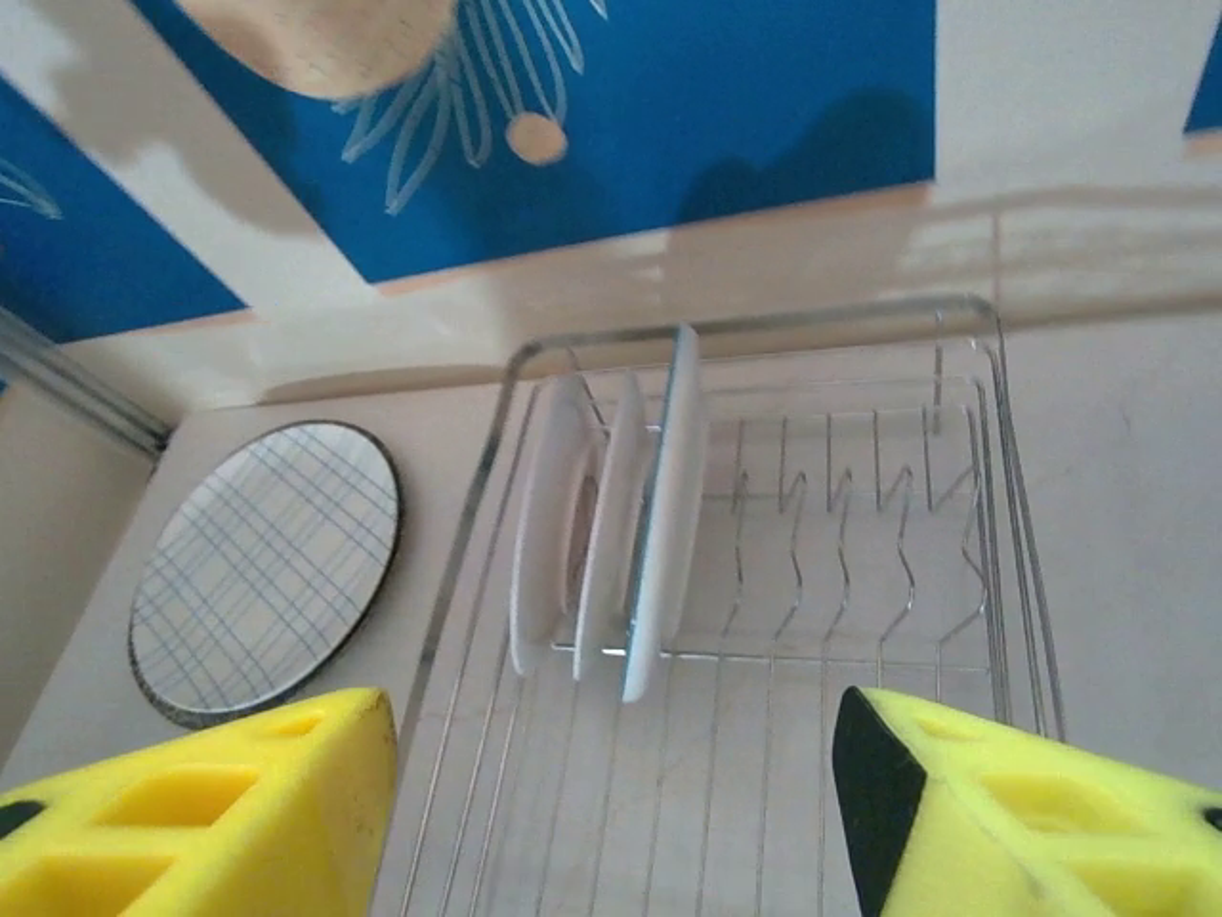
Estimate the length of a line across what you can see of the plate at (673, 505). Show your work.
Actual size ≈ 16.8 cm
Edges: (646, 687), (696, 337)
Apparent size = √((696 - 646)² + (687 - 337)²) = 354 px
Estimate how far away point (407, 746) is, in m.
0.51
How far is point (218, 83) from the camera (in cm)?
45.2
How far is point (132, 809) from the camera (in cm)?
6.6
